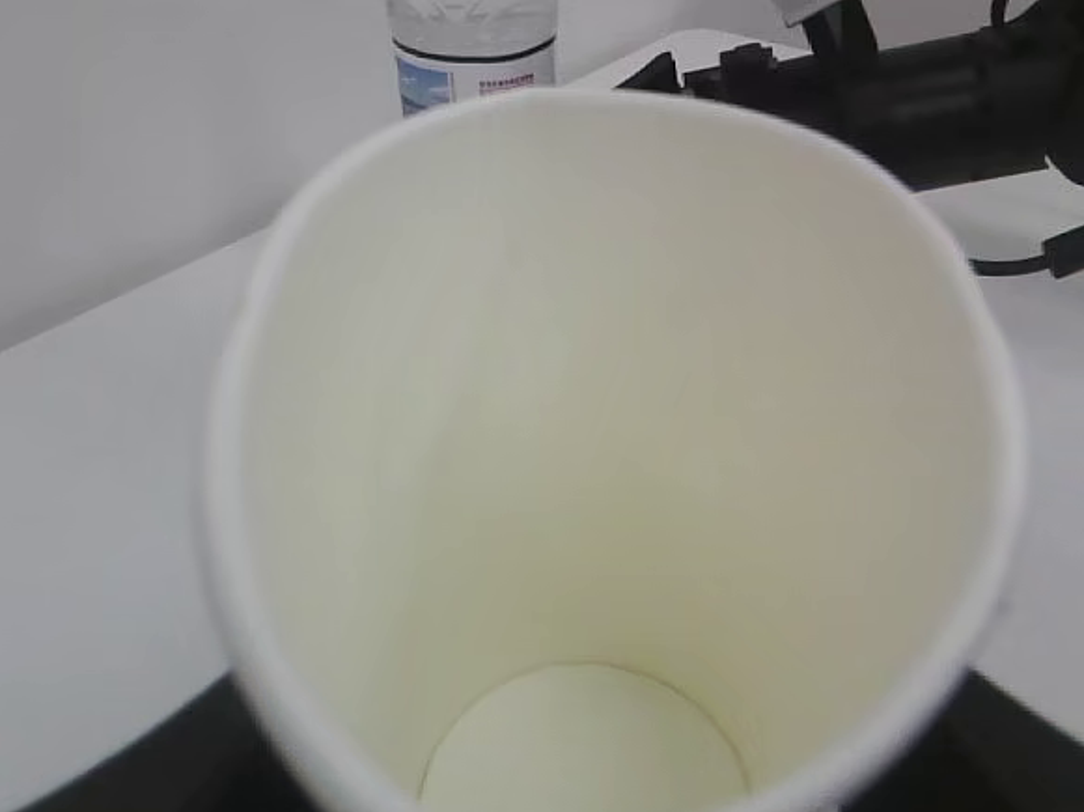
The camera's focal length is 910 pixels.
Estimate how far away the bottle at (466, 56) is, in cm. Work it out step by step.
Actual size ≈ 6.4 cm
Edges: (394, 56), (555, 56)
Apparent size = 555 - 394 = 161 px
Depth = focal length × actual size / apparent size = 910 × 6.4 / 161 = 36.2 cm
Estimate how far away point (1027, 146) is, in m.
0.349
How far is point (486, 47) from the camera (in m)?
0.352
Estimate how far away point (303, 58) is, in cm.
51.6
